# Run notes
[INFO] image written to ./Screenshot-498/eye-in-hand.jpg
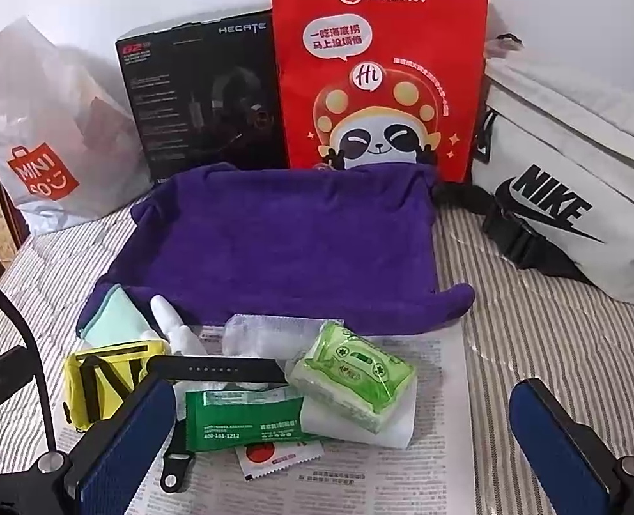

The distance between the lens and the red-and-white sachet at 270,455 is 0.265 metres.
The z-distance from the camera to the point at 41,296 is 0.421 metres.
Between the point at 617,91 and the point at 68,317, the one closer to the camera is the point at 617,91.
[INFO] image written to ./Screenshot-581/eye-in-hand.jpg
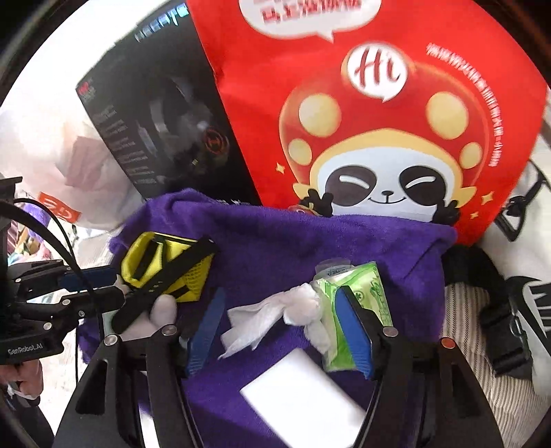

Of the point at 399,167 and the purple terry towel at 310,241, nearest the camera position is the point at 399,167.
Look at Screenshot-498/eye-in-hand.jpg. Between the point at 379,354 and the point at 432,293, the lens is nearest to the point at 379,354.
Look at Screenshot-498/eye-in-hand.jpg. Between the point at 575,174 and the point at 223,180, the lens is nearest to the point at 575,174.
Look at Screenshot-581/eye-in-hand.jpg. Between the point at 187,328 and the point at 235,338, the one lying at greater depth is the point at 235,338.
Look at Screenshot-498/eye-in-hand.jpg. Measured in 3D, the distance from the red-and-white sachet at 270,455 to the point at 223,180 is 0.346 metres.
